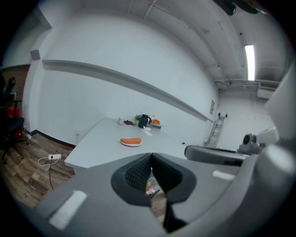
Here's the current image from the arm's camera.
<question>I'm trying to figure out how much farther back the point at 187,59 is than the point at 109,114. Any idea?</question>
<answer>around 23.0cm</answer>
<question>I'm trying to figure out how much farther back the point at 146,140 is than the sausage near 130,141. Any idea?</question>
<answer>around 16.7cm</answer>
<question>I'm trying to figure out how much farther back the point at 175,92 is than the point at 93,100. Any idea?</question>
<answer>around 40.2cm</answer>
<question>Give me the depth of the point at 140,130.</question>
<answer>around 95.4cm</answer>
<question>Can you tell how far the point at 115,92 is from the camera?</question>
<answer>around 101.8cm</answer>
